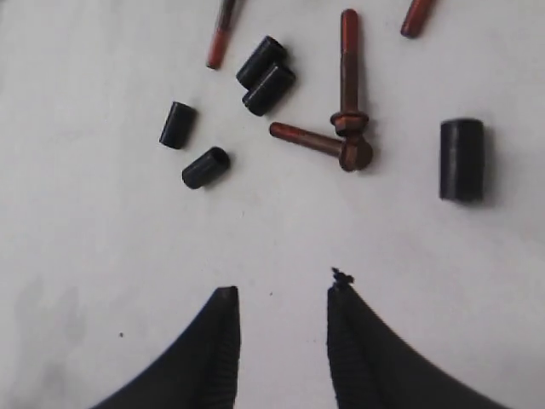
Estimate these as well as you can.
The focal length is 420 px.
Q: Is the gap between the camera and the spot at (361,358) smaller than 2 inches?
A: No
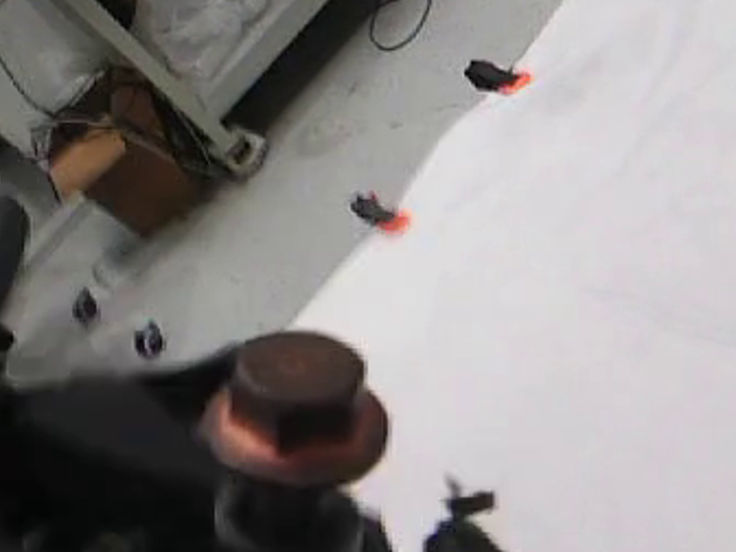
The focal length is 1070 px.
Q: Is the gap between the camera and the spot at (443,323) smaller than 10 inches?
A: No
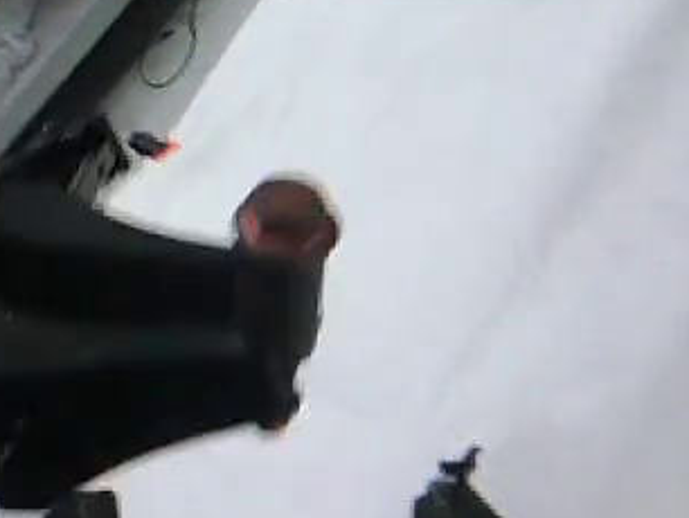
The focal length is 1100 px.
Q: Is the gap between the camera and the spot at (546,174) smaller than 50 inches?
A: Yes
